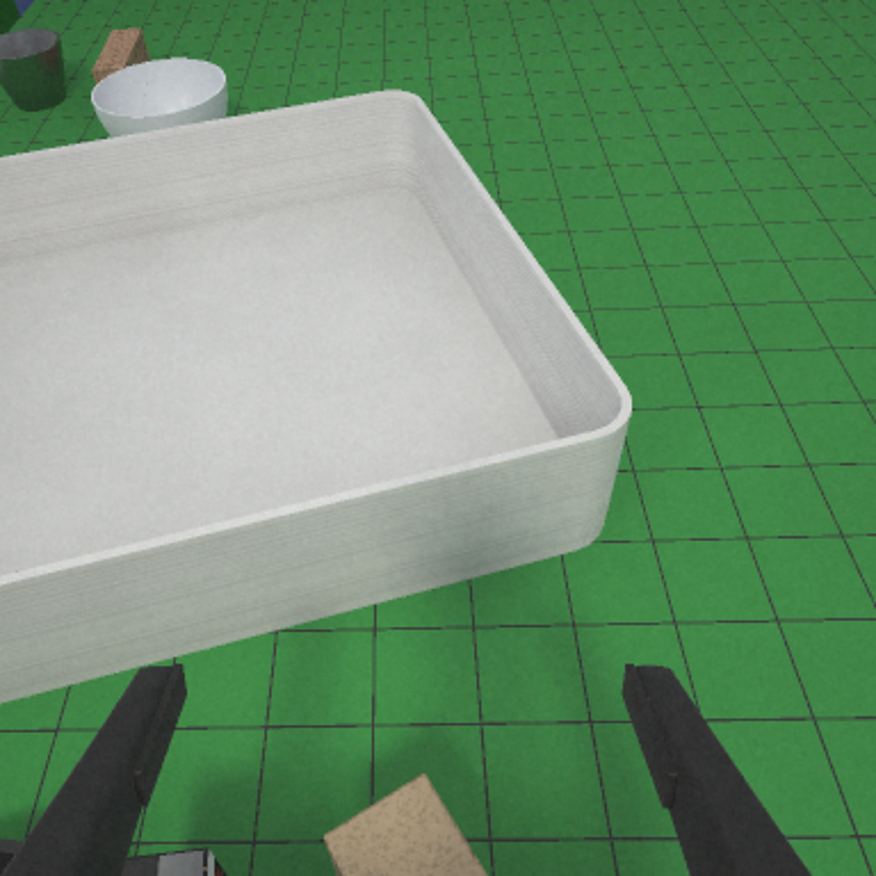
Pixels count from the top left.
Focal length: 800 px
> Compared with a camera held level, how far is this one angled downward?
47 deg.
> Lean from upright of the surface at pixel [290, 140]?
0 deg.
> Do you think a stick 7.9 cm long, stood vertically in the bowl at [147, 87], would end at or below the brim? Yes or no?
No.
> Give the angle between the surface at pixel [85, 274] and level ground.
0 deg.
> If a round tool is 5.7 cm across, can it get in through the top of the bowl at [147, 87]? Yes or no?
Yes.
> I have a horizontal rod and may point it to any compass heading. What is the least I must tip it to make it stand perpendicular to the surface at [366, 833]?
90 deg.
